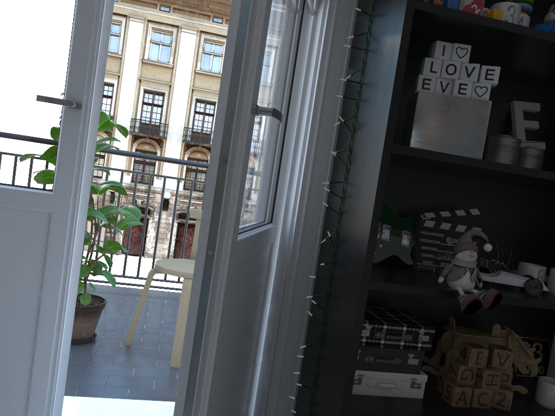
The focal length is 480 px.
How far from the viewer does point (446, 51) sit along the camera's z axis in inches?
43.5

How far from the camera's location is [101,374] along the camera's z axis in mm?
2065

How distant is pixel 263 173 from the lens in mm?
1211

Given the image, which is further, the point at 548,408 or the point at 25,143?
the point at 25,143

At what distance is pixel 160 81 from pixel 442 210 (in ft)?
75.1

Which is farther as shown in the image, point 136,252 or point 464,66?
point 136,252

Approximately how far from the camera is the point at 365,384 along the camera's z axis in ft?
3.88

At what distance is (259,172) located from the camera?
1162mm

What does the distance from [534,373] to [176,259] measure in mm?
1797

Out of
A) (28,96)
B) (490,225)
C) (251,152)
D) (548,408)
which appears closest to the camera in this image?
(251,152)

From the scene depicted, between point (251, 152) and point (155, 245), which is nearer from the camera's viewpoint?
point (251, 152)

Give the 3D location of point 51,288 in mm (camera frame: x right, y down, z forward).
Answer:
(-665, 225, 1415)

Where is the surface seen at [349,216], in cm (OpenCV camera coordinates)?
(18, 1, 117)

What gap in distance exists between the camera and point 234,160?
3.07ft

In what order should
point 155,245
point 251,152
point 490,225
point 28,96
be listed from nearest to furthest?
1. point 251,152
2. point 28,96
3. point 490,225
4. point 155,245

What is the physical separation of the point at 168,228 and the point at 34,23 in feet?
73.6

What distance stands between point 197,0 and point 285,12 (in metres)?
23.5

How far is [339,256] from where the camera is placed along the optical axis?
1.20 m

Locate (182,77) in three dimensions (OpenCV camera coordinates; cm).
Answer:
(-452, -640, 2282)

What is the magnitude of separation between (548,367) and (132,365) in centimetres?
168

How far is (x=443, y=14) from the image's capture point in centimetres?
103

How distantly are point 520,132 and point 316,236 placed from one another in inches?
26.6

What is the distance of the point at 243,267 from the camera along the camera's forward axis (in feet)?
3.63
